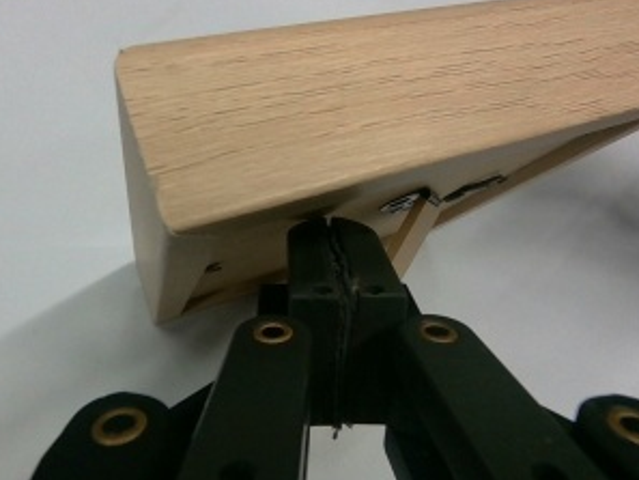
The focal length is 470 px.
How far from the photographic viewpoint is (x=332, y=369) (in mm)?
74

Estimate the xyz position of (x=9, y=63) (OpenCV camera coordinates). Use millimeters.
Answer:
(-165, -94, 236)

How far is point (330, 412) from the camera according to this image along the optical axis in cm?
7.7

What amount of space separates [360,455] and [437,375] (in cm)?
10.2

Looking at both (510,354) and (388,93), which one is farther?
(510,354)

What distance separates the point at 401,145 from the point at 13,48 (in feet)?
0.867

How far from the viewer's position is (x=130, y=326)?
0.162 meters

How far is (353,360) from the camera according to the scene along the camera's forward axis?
0.240 feet

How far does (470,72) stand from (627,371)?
161 millimetres

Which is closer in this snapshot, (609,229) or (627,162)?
(609,229)

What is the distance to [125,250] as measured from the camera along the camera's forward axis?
180 millimetres

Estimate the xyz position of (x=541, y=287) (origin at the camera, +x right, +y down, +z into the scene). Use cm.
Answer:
(9.3, 2.0, 20.5)

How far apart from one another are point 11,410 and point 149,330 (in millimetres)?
48

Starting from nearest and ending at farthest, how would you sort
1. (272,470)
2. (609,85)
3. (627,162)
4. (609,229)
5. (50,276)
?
(272,470)
(609,85)
(50,276)
(609,229)
(627,162)

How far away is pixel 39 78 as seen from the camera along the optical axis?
232mm

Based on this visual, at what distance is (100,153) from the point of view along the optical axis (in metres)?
0.209

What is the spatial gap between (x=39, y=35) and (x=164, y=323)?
0.201m

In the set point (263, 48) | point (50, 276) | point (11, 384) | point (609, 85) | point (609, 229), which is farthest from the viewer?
point (609, 229)

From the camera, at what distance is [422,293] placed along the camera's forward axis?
0.630 feet

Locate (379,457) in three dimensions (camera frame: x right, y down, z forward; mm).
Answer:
(19, 70, 150)

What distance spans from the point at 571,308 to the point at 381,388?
15.5cm

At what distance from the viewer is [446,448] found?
0.185 feet

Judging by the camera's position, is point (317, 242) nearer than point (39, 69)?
Yes
